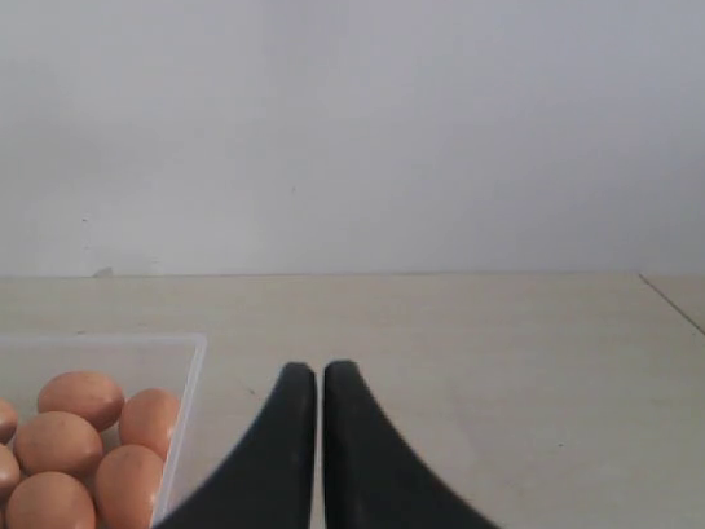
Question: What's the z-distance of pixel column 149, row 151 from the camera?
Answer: roughly 0.622 metres

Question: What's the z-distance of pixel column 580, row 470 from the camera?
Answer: roughly 0.439 metres

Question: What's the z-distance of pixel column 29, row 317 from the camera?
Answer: roughly 0.588 metres

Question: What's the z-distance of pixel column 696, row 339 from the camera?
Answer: roughly 0.606 metres

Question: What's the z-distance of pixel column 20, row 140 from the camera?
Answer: roughly 0.608 metres

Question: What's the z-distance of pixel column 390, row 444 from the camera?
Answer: roughly 0.088 metres

